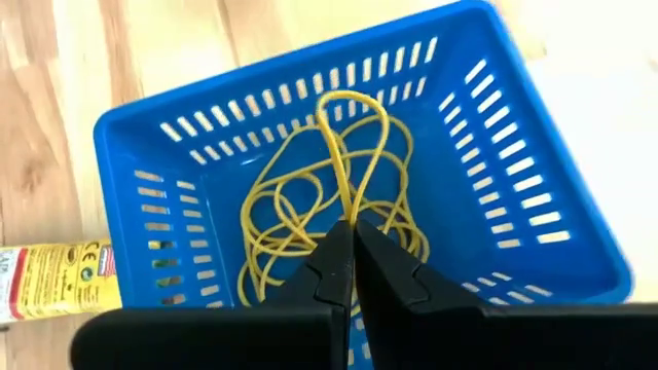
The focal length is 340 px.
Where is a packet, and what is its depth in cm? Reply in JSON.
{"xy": [51, 283], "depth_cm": 14.2}
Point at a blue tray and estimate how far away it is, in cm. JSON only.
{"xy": [535, 222], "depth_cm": 12.6}
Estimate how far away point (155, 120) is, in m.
0.126
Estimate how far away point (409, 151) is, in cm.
16.4
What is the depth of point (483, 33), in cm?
12.3
